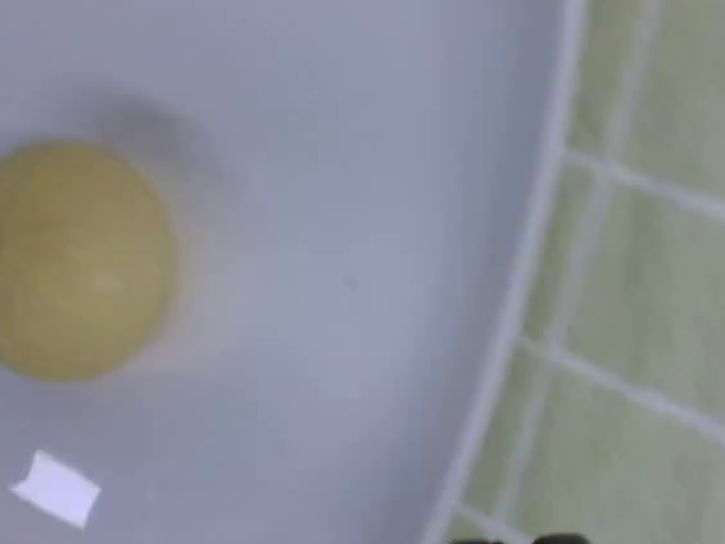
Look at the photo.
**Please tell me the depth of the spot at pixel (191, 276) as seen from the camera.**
The camera depth at the spot at pixel (191, 276) is 307 mm.

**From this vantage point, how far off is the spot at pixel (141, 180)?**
The spot at pixel (141, 180) lies at roughly 312 mm from the camera.

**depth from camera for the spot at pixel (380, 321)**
The distance from the camera to the spot at pixel (380, 321) is 286 mm.

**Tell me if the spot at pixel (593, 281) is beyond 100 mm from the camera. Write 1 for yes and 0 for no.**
1

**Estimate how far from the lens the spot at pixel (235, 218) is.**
The spot at pixel (235, 218) lies at roughly 302 mm from the camera.

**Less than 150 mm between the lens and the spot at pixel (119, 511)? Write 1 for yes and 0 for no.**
0

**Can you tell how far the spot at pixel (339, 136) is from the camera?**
The depth of the spot at pixel (339, 136) is 291 mm.

